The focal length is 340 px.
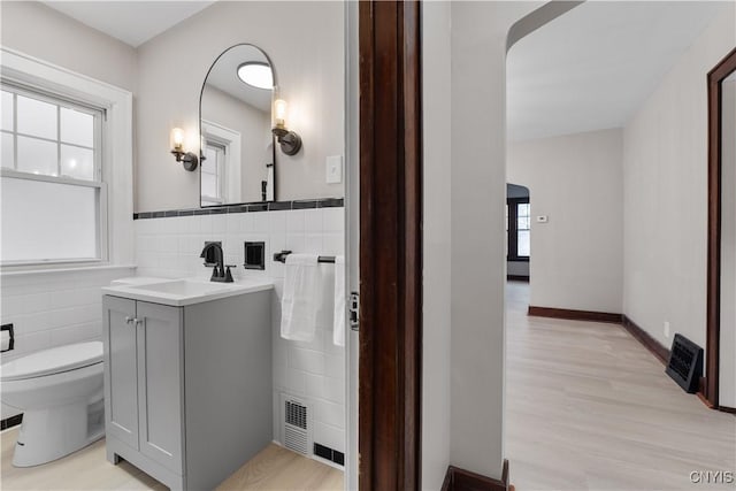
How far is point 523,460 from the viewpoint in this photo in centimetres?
163

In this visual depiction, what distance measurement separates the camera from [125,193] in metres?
2.45

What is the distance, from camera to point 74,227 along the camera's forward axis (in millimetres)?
2285

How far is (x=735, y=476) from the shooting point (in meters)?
1.53

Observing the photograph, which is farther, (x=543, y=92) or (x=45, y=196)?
(x=543, y=92)

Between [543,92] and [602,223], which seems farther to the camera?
[602,223]

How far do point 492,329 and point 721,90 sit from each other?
2307mm

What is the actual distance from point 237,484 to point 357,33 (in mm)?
1814

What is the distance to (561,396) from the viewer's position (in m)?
2.29

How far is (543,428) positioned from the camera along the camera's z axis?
6.24 feet

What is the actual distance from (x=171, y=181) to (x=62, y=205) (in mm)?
704

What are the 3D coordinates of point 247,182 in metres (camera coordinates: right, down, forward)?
(-0.67, -0.36, 1.90)

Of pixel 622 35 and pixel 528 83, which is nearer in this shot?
pixel 622 35

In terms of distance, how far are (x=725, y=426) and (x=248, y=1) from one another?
3627 mm

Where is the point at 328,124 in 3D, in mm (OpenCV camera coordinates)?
(-196, -596, 1674)

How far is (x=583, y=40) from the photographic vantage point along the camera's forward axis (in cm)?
239

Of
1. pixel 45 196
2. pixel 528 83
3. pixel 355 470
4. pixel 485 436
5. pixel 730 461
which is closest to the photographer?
pixel 355 470

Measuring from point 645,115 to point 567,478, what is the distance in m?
3.59

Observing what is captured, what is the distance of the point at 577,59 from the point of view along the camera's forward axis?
266cm

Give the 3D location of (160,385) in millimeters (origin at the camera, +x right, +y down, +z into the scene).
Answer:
(-863, 583, 1409)

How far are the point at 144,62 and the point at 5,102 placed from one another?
847 mm

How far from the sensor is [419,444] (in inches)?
36.0

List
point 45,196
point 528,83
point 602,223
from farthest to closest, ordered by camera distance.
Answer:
point 602,223 → point 528,83 → point 45,196
